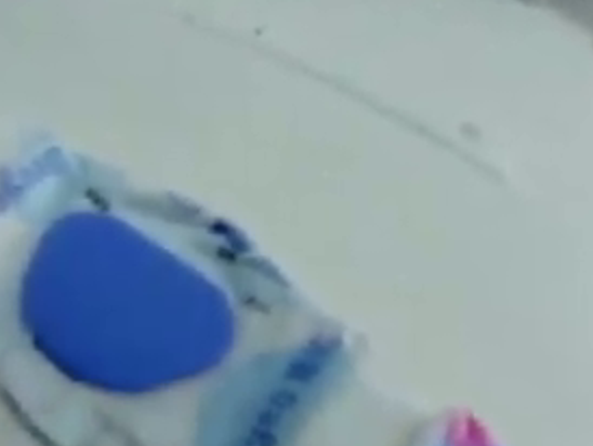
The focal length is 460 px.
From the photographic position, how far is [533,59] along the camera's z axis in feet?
1.706

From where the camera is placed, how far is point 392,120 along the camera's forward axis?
1.108 feet

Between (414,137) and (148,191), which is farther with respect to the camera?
(414,137)

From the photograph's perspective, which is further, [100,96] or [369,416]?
[100,96]

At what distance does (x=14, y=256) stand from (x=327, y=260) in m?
0.162

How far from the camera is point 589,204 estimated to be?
34.1cm

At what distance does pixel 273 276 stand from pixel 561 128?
1.206 ft

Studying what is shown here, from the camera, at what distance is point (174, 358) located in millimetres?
176

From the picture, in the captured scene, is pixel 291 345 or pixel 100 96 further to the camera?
pixel 100 96

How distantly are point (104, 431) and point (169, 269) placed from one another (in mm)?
79

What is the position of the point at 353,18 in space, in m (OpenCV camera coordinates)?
(0.063, -0.219, 0.451)

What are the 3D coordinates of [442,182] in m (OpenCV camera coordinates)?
(0.099, -0.030, 0.303)

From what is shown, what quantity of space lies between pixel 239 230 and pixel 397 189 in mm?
110

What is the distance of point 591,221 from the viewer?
32.7 centimetres

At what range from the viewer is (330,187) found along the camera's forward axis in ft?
0.908

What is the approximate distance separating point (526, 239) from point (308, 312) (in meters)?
0.178

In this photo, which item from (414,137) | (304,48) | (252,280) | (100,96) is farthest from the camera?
(304,48)

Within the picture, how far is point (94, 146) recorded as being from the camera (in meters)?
0.267

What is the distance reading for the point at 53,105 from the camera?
289mm

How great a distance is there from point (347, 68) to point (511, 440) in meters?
0.304

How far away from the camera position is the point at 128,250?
20.7 cm

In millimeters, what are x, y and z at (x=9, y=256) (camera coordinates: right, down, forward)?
(-142, 10, 198)

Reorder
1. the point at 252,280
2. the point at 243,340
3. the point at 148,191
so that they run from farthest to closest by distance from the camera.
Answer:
the point at 148,191
the point at 252,280
the point at 243,340
